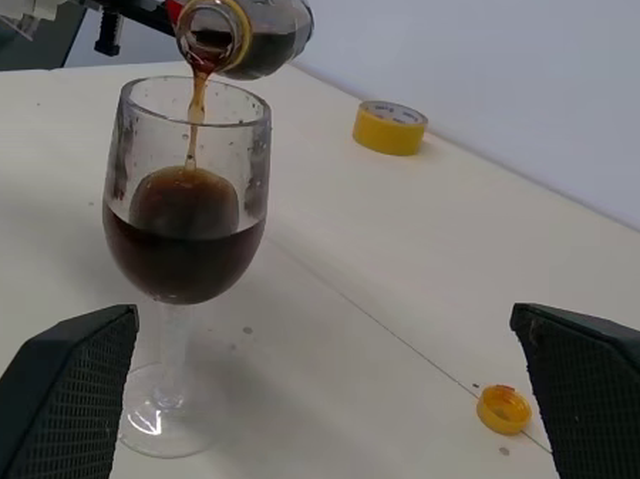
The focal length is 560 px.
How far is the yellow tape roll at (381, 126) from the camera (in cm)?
67.2
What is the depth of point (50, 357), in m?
0.073
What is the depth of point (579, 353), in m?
0.082
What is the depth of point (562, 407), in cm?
8.7
